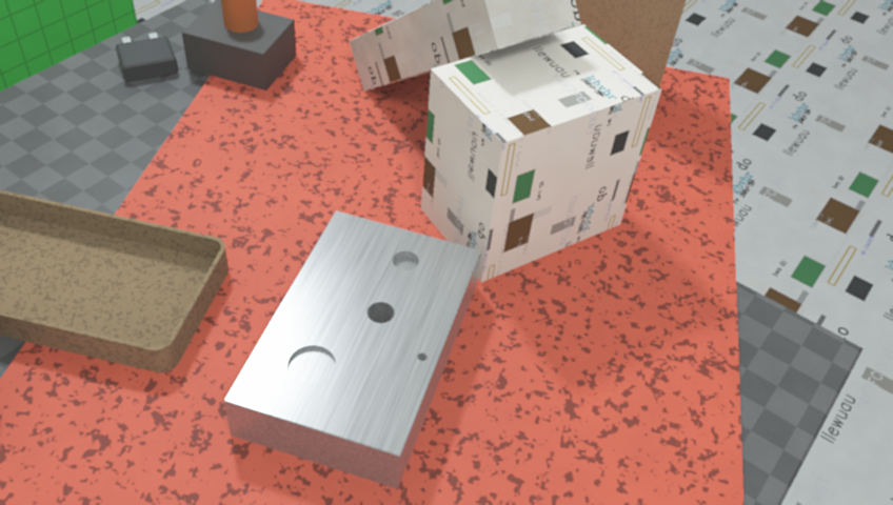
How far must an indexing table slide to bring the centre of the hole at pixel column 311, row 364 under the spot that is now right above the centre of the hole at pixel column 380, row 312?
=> 54 millimetres.
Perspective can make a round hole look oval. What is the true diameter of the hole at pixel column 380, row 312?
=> 16 millimetres.
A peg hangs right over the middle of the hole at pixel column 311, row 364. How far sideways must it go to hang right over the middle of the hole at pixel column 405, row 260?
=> 96 millimetres.
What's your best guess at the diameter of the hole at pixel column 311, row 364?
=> 27 millimetres.
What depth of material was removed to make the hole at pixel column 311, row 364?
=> 3 millimetres.
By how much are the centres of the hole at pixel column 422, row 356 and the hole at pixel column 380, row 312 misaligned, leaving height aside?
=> 40 millimetres.
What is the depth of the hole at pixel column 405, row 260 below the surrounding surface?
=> 6 millimetres.
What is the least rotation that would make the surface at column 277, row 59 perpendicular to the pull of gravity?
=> 90 deg.
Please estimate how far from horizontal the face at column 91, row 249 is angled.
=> 0 deg.
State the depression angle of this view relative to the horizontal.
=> 46 deg.
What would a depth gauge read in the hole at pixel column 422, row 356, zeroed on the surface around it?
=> 5 millimetres.
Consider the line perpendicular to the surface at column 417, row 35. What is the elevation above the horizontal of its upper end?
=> 0 deg.
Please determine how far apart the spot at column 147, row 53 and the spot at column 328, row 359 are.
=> 359 millimetres.
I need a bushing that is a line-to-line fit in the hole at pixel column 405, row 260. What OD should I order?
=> 17 millimetres.
